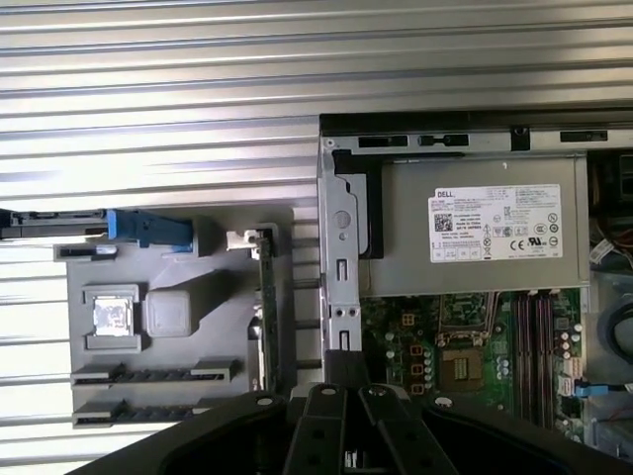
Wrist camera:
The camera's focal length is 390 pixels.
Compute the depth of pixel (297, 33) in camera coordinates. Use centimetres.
Close to 37.8 cm.
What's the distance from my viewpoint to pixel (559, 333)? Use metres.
Close to 0.366 m.
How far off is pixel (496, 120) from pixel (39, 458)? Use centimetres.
Roughly 49.4 cm.
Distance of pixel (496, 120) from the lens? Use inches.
8.4 in.
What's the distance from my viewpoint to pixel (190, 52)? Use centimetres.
Maybe 37.7 cm.
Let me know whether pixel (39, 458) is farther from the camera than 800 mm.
no
